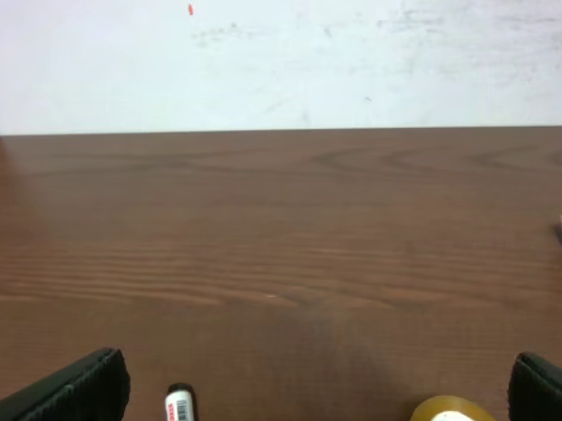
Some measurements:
wrist cam says up or down from the tool axis for the tape roll? Reply in plain English. -> Down, in the image.
Does the end effector need a leftward or rightward shift to align with the tape roll? Reply in plain English. -> Pretty sure it's right.
how much do i slide the jaws over and up or down so they're lined up on the white marker
Give it in inches. Reply in plain English. -> Just 3.3in to the left and 5.3in down.
How far ahead of your fingertips is the tape roll, counting only the way the gripper faces, in inches? Reply in plain English. -> Still 3.6in.
how far do the fingers have to go forward to get to the white marker
Give it in inches. Reply in plain English. -> Roughly 4.3in.
